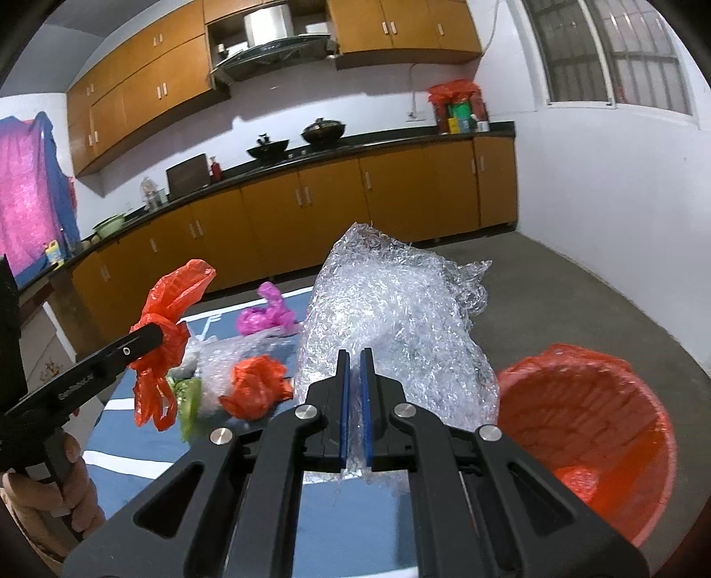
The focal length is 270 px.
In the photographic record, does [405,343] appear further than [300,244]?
No

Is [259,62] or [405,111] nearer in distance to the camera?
[259,62]

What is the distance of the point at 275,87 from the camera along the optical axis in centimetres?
168.1

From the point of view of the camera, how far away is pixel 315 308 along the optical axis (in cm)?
16.1

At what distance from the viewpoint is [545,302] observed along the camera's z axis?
1.113 metres

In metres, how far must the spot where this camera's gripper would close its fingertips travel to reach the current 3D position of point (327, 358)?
0.016

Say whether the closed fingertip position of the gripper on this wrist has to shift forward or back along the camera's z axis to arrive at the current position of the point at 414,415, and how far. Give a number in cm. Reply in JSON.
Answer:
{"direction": "back", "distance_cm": 5.5}

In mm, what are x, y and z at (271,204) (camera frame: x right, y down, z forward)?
(-528, -530, 1606)

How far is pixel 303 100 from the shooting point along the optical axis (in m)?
1.767

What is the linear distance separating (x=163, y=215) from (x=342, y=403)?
2020 mm

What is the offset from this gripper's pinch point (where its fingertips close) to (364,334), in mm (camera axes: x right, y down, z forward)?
(3, -13, 13)

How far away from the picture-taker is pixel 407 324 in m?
0.150

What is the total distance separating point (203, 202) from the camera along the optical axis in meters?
1.524

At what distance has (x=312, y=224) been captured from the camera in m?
1.699

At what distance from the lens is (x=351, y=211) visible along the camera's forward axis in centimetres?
169.4

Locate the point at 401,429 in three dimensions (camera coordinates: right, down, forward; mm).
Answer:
(13, 41, 73)

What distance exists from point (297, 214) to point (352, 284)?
160.1 cm

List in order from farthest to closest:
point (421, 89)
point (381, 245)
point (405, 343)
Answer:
1. point (421, 89)
2. point (381, 245)
3. point (405, 343)

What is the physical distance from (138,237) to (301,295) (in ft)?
5.971

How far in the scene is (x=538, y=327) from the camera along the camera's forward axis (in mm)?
990

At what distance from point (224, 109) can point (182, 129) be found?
421mm

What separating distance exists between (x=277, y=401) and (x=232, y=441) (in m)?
0.278

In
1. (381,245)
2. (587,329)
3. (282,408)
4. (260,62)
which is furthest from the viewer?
(260,62)

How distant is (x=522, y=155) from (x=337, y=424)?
83.98 inches

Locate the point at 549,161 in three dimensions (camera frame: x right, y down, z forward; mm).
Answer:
(1242, -822, 1287)

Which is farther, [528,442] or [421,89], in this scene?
[421,89]

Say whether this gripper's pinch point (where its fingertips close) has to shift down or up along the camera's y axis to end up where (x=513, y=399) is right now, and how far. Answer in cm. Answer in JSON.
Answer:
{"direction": "down", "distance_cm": 9.5}
